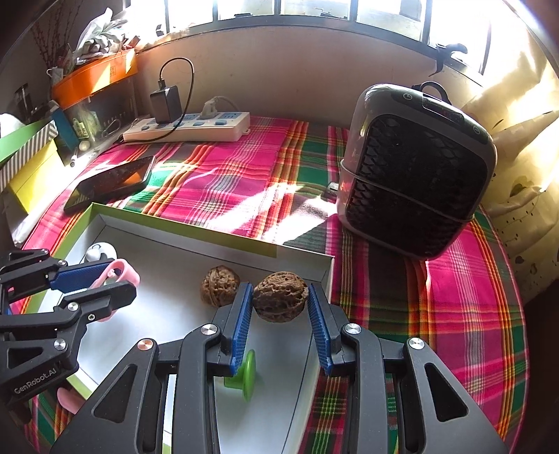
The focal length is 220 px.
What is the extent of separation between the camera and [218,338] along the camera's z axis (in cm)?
7.5

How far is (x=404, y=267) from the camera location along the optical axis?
16.7 centimetres

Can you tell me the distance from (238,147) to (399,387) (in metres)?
0.32

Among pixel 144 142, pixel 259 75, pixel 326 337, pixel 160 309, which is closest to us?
pixel 326 337

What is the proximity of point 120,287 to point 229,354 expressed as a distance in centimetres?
8.7

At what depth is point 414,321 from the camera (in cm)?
13.6

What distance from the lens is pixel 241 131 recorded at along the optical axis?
31.0cm

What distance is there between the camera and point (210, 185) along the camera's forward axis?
22.7 centimetres

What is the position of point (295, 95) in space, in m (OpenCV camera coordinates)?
(0.033, -0.272, 0.359)

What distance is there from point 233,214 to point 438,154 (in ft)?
0.59

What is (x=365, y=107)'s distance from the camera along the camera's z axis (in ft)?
0.38

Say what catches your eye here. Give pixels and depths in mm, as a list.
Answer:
- wrinkled walnut [280, 297]: 106 mm

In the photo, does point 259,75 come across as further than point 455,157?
Yes

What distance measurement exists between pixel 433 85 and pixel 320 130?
0.800 ft

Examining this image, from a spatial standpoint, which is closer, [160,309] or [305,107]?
[160,309]

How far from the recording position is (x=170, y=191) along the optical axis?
22.5 cm

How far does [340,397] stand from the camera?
0.345 ft

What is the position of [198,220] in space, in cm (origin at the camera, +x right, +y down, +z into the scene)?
(-7.6, -1.3, 19.5)
